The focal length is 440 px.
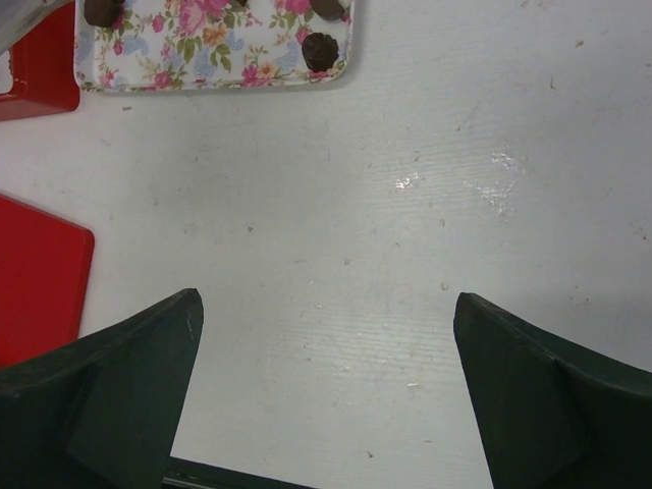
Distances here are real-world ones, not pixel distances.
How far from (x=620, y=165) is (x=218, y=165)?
1.024 feet

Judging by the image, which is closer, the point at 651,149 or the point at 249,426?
the point at 651,149

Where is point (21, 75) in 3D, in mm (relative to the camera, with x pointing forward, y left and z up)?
(412, 282, 157)

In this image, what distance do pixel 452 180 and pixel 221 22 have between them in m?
0.245

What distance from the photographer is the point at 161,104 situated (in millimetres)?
424

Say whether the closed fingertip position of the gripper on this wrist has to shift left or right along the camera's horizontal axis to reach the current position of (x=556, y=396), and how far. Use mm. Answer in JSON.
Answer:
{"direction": "right", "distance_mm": 42}

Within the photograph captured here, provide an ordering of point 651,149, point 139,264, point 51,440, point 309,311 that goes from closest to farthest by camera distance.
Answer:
point 51,440
point 651,149
point 309,311
point 139,264

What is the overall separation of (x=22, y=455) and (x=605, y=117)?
1.082ft

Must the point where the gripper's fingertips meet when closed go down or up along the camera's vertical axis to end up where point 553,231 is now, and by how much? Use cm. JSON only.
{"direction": "up", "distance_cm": 2.7}

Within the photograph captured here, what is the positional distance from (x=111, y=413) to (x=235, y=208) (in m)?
0.315

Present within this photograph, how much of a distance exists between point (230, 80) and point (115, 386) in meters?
0.345

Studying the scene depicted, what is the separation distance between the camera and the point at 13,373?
0.078m

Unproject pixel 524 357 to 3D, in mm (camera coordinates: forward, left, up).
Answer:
(93, -42, -24)

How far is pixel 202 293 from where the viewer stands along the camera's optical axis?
1.361 feet

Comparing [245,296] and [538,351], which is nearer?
[538,351]

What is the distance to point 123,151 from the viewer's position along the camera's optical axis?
445mm

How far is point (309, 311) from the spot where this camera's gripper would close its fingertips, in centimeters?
22.5

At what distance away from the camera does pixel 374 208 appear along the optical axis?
344 millimetres

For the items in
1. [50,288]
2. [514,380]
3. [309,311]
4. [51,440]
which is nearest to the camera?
[51,440]

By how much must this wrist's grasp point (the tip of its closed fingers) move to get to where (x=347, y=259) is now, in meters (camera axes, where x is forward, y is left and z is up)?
(0.205, -0.017, 0.006)

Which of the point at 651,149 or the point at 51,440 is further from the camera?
the point at 651,149

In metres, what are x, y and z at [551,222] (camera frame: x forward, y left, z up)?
(0.294, -0.153, 0.015)

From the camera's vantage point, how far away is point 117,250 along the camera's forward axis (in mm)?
455

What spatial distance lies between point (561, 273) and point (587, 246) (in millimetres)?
24

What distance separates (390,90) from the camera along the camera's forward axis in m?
0.335

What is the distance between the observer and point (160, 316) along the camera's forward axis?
0.115 metres

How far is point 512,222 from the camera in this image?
0.998 ft
